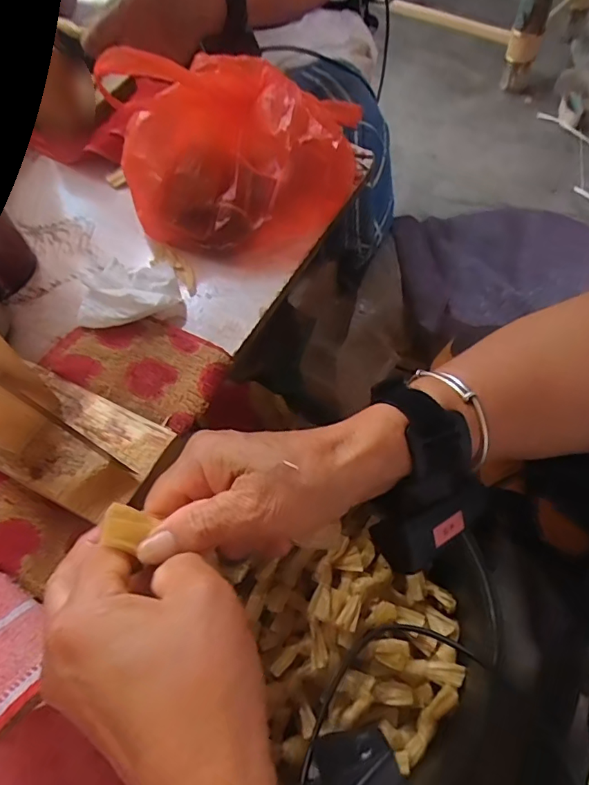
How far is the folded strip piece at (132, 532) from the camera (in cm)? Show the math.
Edge pixels: (104, 514), (152, 532)
True span ≈ 2.3 cm
Span in pixels = sqrt((152 - 104)^2 + (532 - 514)^2) = 51 px
Focal length ≈ 490 px
Depth = focal length * true span / span in pixels = 490 * 2.3 / 51 = 22.1 cm
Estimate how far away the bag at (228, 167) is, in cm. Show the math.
Edge pixels: (115, 114), (362, 114)
True span ≈ 21.4 cm
Span in pixels = 362 - 115 = 247 px
Depth = focal length * true span / span in pixels = 490 * 21.4 / 247 = 42.5 cm
